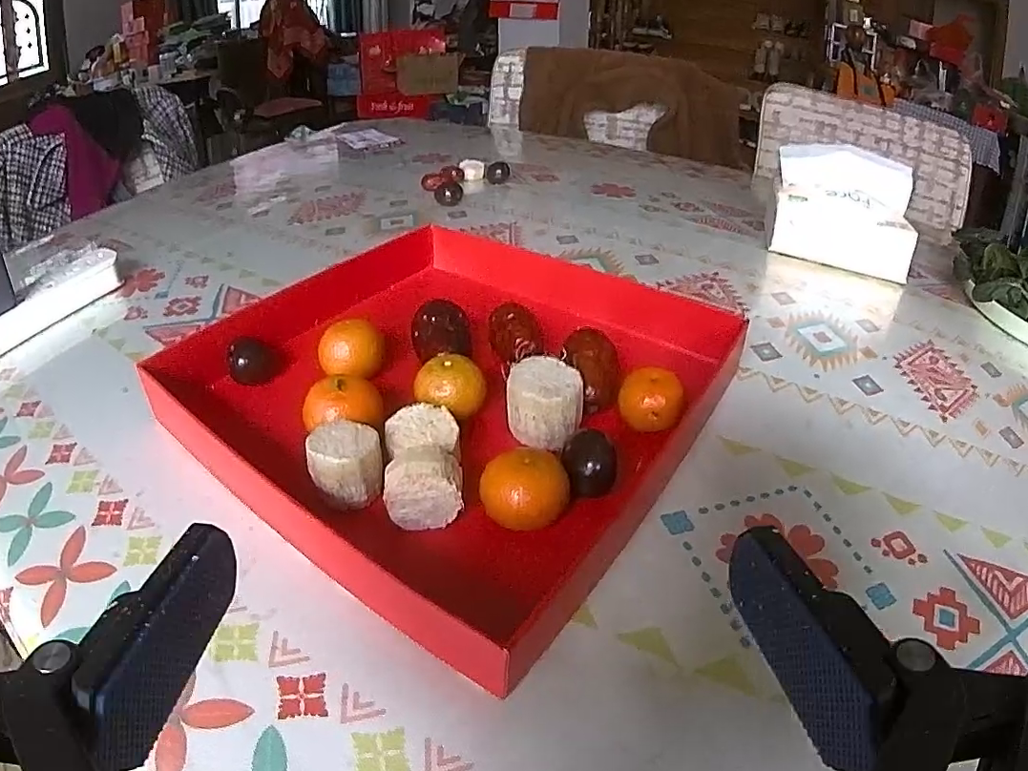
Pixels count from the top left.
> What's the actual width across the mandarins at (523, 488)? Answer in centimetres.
3.3 centimetres.
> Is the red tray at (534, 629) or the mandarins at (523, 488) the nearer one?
The red tray.
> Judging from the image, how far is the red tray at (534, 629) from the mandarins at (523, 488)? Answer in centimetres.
6.2 centimetres.
